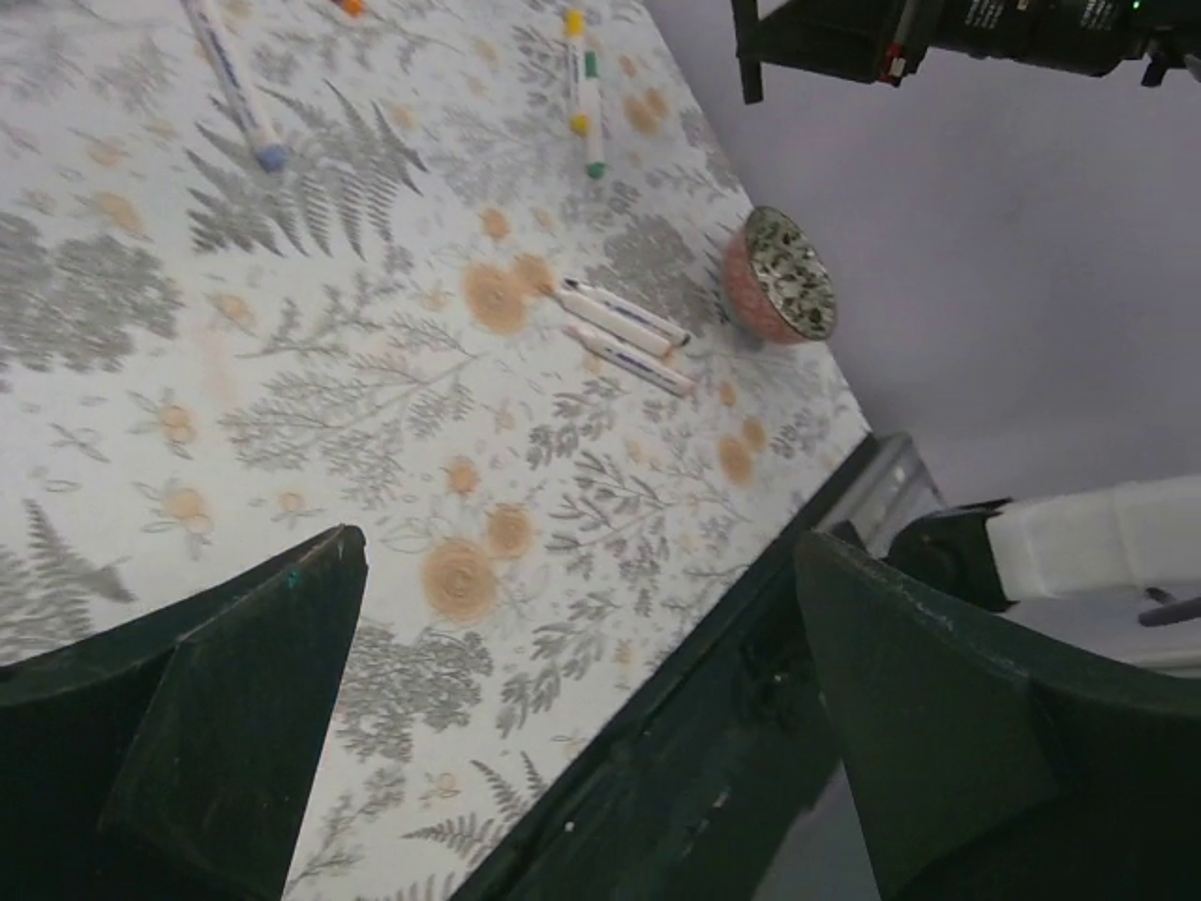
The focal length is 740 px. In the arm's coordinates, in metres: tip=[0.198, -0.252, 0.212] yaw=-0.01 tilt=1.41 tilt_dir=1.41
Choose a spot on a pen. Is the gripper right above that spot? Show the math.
Pen: at (597, 342)
Going straight down, the gripper lands at: (228, 676)
Offset right in the image ≈ 0.174 m
Offset up in the image ≈ 0.230 m
Image right, in the arm's axes = (cos(yaw), sin(yaw)) = (cos(-0.01), sin(-0.01)) = (1.000, -0.010)
Image up, in the arm's axes = (-sin(yaw), cos(yaw)) = (0.010, 1.000)
Move = offset right × image right + offset up × image up = 0.174 × (1.000, -0.010) + 0.230 × (0.010, 1.000) = (0.176, 0.228) m
Goal = tip + move = (0.198, -0.252) + (0.176, 0.228) = (0.374, -0.024) m
Distance to move = √(0.176² + 0.228²) = 0.288 m
Lined up (within 0.02 m)? 0.288 ≥ 0.02, so no
